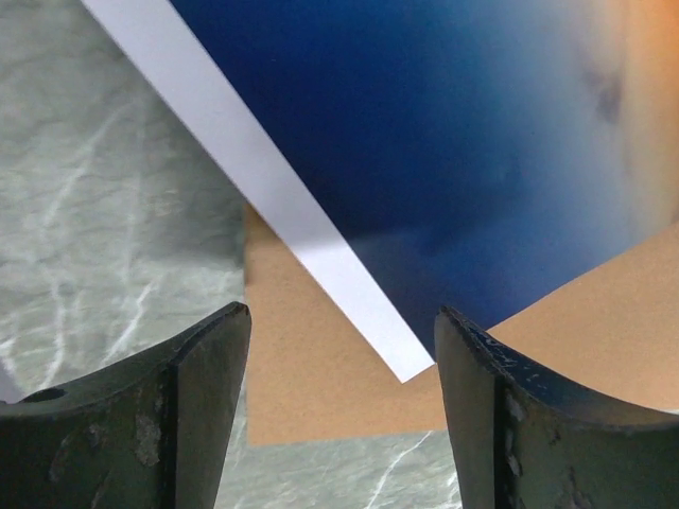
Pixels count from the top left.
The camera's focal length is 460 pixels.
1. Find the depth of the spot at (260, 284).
Approximately 17.1 cm.
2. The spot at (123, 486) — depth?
Approximately 7.1 cm.
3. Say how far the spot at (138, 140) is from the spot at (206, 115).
Approximately 2.2 cm.
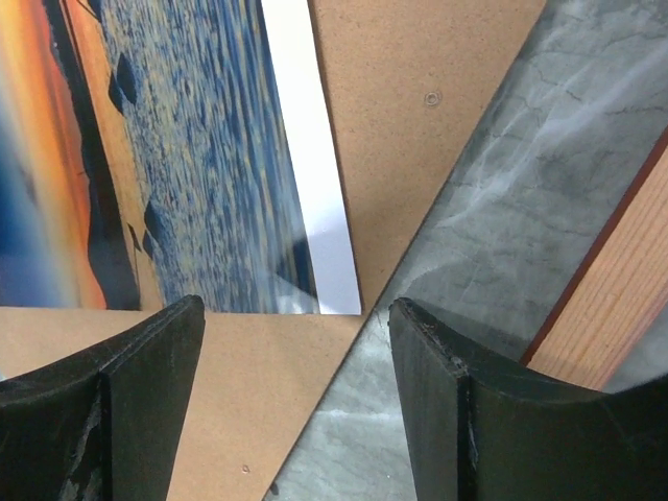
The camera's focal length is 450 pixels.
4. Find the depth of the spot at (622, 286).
Approximately 11.6 cm.
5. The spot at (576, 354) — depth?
Approximately 12.6 cm.
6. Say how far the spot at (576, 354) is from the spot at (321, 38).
Approximately 11.9 cm.
